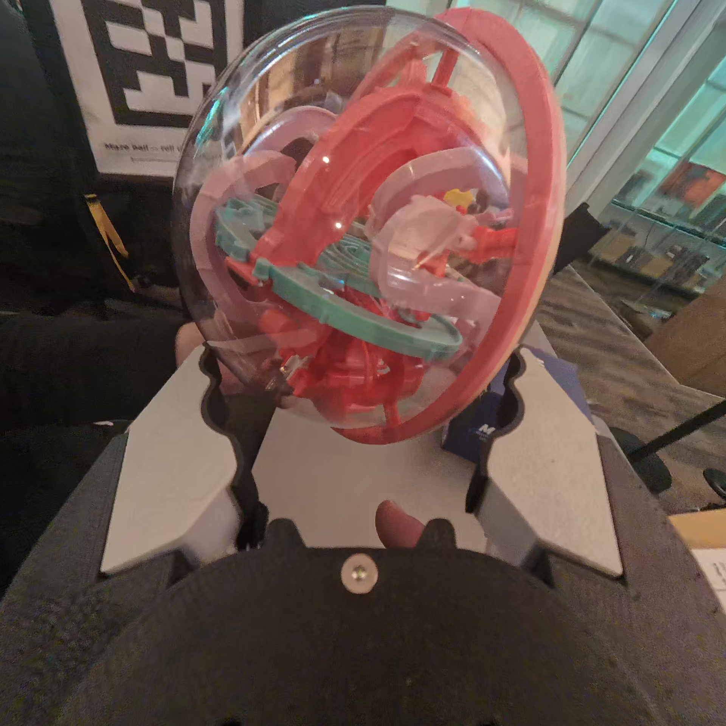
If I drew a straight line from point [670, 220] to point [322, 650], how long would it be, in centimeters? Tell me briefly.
From point [670, 220] to point [322, 650] it is 602.7 cm.
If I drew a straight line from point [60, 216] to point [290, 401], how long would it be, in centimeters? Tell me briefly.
From point [60, 216] to point [290, 401] it is 118.1 cm.
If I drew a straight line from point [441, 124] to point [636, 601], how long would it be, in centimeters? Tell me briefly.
From point [441, 124] to point [636, 601] it is 11.3 cm.
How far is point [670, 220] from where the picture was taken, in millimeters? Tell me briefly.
From where the picture was taken, point [670, 220] is about 4034 mm away.
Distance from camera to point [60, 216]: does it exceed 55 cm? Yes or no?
Yes.
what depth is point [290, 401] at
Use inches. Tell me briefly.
The z-distance from the camera to point [290, 401] is 4.5 in.
